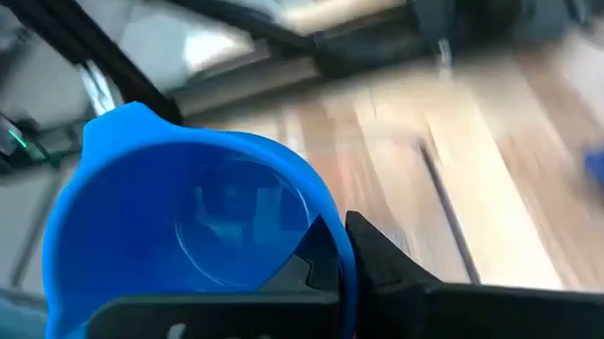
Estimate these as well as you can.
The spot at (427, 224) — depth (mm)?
About 246 millimetres from the camera.
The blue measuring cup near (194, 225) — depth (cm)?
Depth: 12.9 centimetres.
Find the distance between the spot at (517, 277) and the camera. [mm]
210 millimetres.
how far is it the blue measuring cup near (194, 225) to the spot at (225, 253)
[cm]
Looks like 1.7 centimetres.
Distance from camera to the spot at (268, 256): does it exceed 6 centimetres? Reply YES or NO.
YES.
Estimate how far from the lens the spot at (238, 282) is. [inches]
5.0 inches, roughly.
